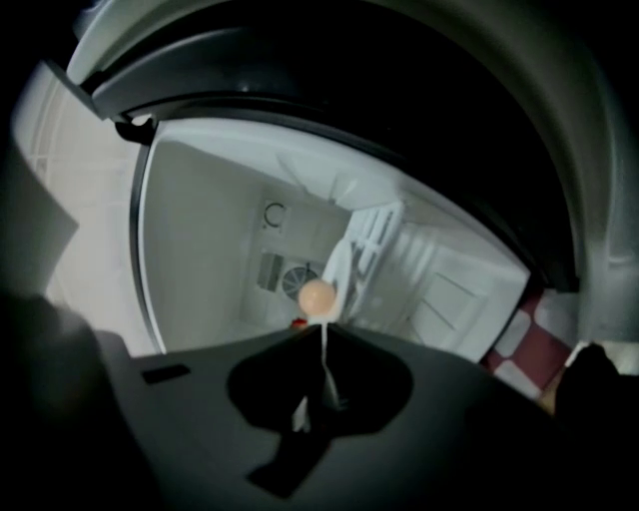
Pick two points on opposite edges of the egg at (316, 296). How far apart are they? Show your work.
Physical size ≈ 3.8 cm
Edges: (314, 280), (319, 315)
Size in the image = √((319 - 314)² + (315 - 280)²) = 35 px
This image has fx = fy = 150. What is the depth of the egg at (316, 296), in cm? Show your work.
Distance = focal length · physical size / size in the image = 150 · 3.8 / 35 = 16.3 cm
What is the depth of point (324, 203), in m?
0.264
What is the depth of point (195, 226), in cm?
14.0
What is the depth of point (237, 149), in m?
0.085
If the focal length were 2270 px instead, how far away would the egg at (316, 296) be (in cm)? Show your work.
Distance = focal length · physical size / size in the image = 2270 · 3.8 / 35 = 246.5 cm
